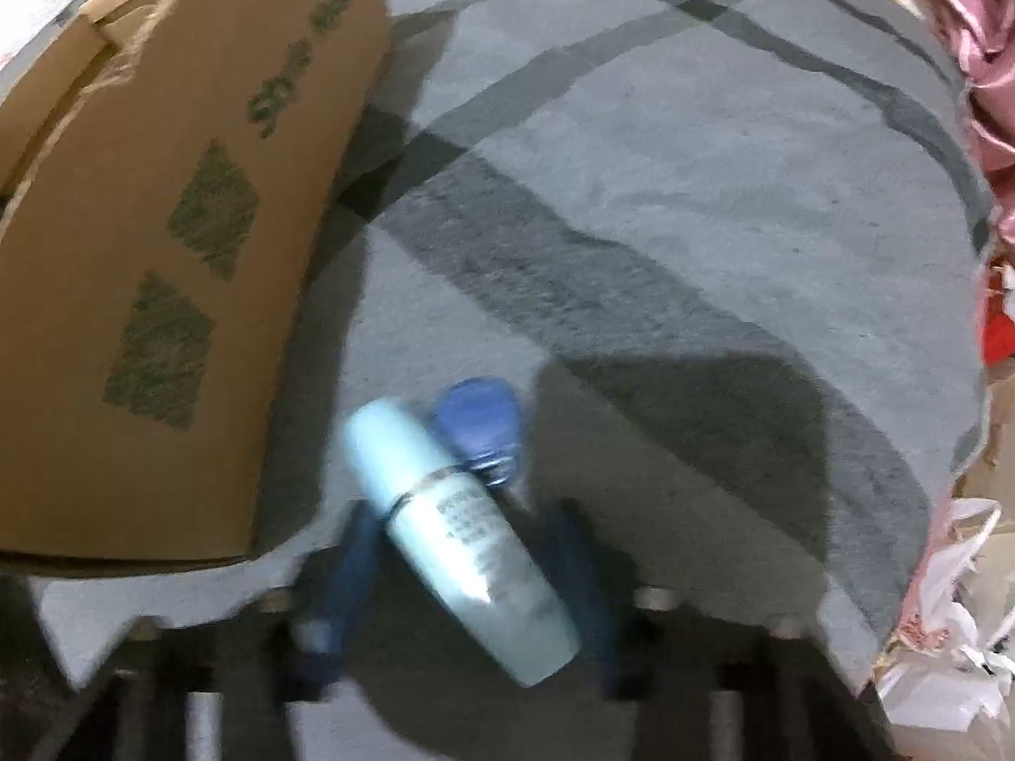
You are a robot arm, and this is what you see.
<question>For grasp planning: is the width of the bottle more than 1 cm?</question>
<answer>yes</answer>
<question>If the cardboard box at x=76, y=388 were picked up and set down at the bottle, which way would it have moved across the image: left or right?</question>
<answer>right</answer>
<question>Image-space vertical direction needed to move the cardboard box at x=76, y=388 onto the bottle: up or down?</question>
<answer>down</answer>
